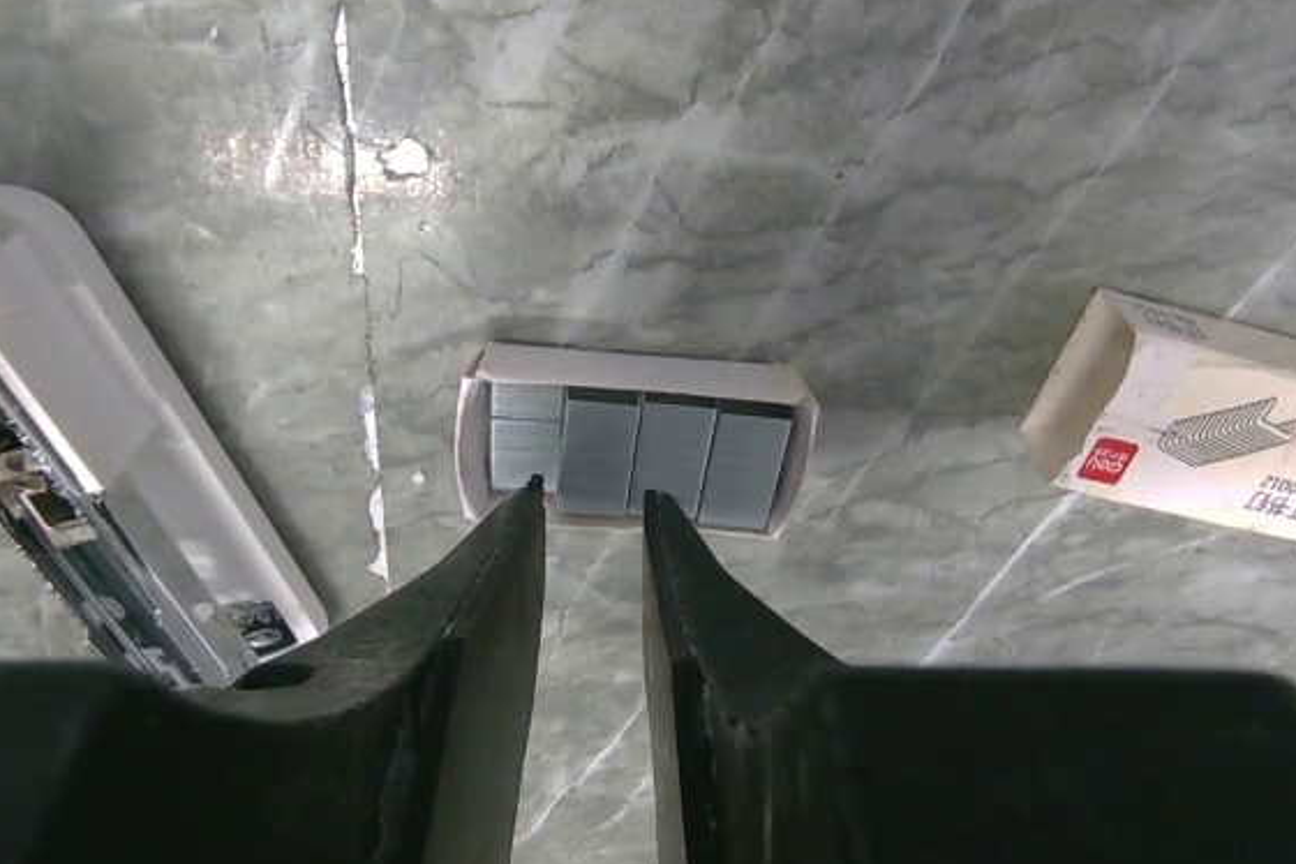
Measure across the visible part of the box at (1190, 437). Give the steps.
True size ≈ 3.4 cm
Opposite edges: (1172, 511), (1221, 319)
Size in pixels = √((1221 − 1172)² + (511 − 319)²) = 198 px
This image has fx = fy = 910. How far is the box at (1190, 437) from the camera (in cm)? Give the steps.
Depth = focal length × true size / size in pixels = 910 × 3.4 / 198 = 15.6 cm
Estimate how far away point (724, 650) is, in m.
0.081
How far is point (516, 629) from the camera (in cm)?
12.9
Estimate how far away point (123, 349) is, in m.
0.149
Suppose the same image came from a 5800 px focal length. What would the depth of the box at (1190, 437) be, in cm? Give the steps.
Depth = focal length × true size / size in pixels = 5800 × 3.4 / 198 = 99.6 cm
